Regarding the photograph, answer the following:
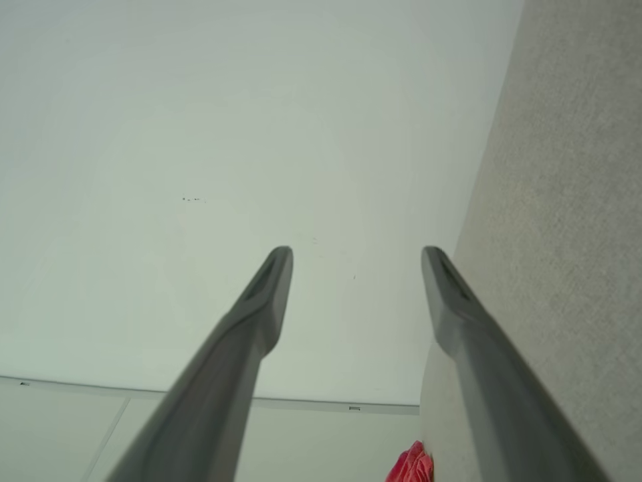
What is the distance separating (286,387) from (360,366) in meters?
0.28

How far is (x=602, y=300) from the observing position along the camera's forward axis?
16.5cm

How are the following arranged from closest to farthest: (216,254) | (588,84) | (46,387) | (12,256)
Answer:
(588,84), (216,254), (12,256), (46,387)

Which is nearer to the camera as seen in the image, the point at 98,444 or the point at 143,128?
the point at 143,128

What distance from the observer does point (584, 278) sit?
0.593 feet

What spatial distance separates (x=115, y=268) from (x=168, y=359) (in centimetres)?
39.0

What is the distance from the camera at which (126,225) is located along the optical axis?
77.6 cm

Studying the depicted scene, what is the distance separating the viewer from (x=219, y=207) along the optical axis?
0.71m

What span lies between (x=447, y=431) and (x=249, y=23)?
665 mm

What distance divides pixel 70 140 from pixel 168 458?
2.613 ft

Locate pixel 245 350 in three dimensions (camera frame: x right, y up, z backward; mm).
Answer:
(-17, -25, -77)

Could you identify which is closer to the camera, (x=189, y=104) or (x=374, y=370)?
(x=189, y=104)

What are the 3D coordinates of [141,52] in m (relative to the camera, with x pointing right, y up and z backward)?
(-0.292, 0.307, -0.547)

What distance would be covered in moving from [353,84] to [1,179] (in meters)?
0.79

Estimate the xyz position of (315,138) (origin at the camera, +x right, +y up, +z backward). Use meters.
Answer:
(-0.009, 0.184, -0.590)

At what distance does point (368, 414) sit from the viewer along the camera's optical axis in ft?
3.68

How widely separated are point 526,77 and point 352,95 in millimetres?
315

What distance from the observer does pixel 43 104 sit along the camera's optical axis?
0.63m

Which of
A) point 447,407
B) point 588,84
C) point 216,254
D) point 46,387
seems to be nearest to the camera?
point 588,84

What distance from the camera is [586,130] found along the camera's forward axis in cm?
18.3

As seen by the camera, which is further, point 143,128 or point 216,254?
point 216,254

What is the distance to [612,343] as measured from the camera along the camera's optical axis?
0.516 feet

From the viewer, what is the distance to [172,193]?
0.70 meters
